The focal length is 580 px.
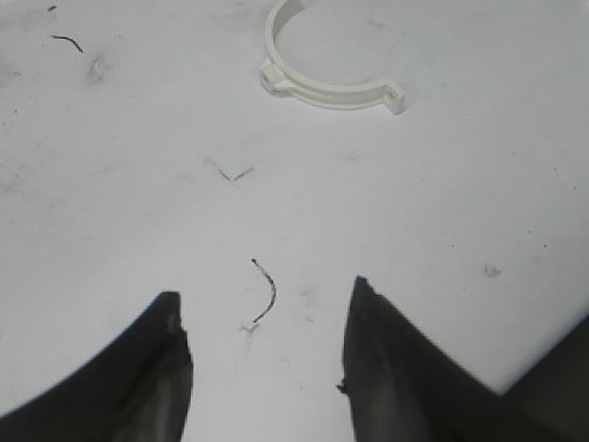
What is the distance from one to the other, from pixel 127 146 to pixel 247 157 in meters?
0.087

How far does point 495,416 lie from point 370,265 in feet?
0.942

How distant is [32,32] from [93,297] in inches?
9.72

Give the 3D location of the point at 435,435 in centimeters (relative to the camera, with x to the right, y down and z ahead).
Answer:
(1.8, 2.8, 7.8)

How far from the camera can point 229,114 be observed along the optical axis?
0.422m

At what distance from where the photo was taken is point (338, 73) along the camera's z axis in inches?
17.41

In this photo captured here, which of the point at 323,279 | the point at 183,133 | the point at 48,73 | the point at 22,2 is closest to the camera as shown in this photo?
the point at 323,279

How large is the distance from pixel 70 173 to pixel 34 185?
24 mm

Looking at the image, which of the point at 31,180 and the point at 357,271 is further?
the point at 31,180

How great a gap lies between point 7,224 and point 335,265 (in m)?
0.216

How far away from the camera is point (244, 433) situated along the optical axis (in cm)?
31.5

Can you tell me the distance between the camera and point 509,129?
0.416 m

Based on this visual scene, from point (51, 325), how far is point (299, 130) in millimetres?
209

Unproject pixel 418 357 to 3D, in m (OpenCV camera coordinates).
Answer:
(0.020, 0.021, 0.093)

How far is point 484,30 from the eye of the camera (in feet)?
1.525

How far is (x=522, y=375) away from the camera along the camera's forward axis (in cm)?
33.2

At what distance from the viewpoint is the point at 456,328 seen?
34.4 cm

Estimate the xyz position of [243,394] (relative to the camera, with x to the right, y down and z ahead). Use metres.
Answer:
(-0.029, 0.096, 0.325)

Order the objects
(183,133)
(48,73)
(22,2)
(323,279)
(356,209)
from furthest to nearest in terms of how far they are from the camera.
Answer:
(22,2) → (48,73) → (183,133) → (356,209) → (323,279)

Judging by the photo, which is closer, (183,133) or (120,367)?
(120,367)

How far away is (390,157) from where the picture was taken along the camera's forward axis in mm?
404

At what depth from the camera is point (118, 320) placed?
1.132ft

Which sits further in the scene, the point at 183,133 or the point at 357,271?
the point at 183,133
